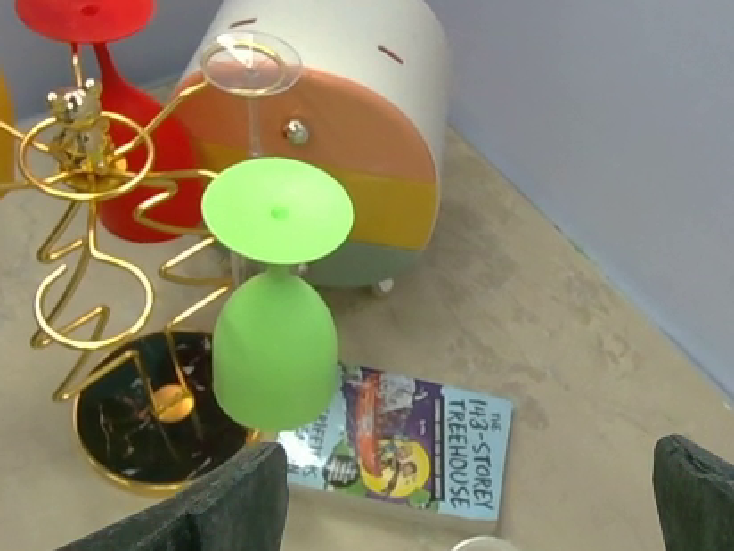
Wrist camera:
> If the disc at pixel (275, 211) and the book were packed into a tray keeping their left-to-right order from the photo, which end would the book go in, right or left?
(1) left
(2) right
(2)
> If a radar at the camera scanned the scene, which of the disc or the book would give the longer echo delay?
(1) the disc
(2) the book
(2)
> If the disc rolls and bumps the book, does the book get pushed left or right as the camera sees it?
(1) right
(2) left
(1)
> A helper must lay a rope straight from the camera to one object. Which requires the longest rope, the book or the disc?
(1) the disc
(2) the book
(2)
